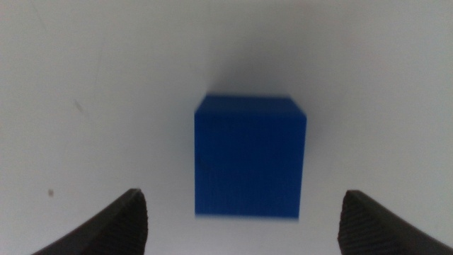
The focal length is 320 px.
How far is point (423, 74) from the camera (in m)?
0.179
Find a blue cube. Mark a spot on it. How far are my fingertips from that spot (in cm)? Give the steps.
Where the fingertips would meet: at (241, 215), depth: about 11.9 cm
Blue cube: at (250, 127), depth: about 13.9 cm
Forward = object depth - fingertip depth = 13.9 - 11.9 = 2.0 cm
Right of the fingertips: about 0.5 cm
Down from the fingertips: about -3.3 cm
Straight-line distance = sqrt(forward^2 + right^2 + down^2) = sqrt(2.0^2 + 0.5^2 + (-3.3)^2) = 3.9 cm
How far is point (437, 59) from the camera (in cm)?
17.6
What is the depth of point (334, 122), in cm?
18.7
